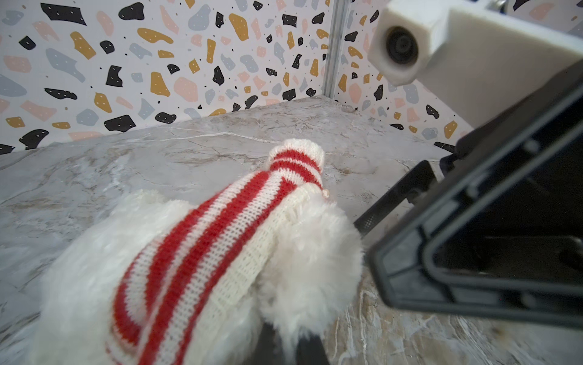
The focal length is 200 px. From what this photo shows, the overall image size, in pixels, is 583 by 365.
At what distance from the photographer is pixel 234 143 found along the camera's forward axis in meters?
0.46

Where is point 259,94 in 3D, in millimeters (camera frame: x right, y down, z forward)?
(-90, -292, 657)

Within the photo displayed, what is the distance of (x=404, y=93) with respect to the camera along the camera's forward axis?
59.5cm

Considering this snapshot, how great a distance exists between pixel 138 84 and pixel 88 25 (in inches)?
4.40

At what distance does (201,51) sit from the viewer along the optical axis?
0.52 meters

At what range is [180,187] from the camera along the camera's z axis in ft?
1.12

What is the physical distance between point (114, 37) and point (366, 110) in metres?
0.69

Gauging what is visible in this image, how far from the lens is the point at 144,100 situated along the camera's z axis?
19.69 inches

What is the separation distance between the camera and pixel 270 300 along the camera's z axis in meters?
0.07

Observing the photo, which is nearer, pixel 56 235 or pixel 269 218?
pixel 269 218

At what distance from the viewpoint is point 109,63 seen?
17.18 inches

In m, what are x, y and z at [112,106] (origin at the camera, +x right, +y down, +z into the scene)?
(-0.404, -0.186, 0.473)

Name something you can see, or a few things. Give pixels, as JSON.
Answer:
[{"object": "sweater", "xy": [205, 240]}, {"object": "bear", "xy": [315, 252]}]

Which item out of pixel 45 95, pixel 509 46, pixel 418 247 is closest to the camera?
pixel 418 247

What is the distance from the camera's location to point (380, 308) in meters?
0.22

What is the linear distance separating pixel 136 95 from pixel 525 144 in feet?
2.10

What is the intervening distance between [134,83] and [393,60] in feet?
1.89

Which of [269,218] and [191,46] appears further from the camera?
[191,46]
